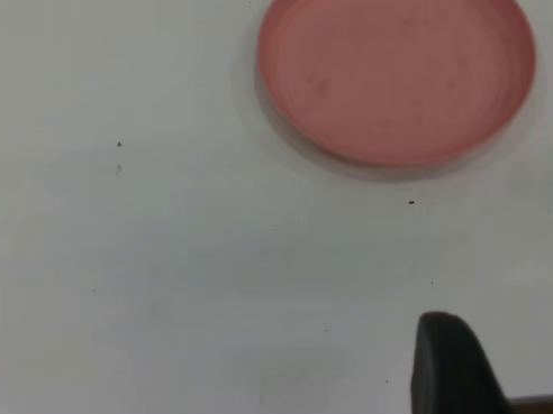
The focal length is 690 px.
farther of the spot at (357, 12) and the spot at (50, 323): The spot at (357, 12).
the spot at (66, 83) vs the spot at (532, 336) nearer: The spot at (532, 336).
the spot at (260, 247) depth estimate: 45.5 centimetres.
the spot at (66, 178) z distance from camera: 47.8 centimetres.
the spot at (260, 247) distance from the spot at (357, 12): 20.6 centimetres.
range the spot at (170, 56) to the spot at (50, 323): 21.8 centimetres.
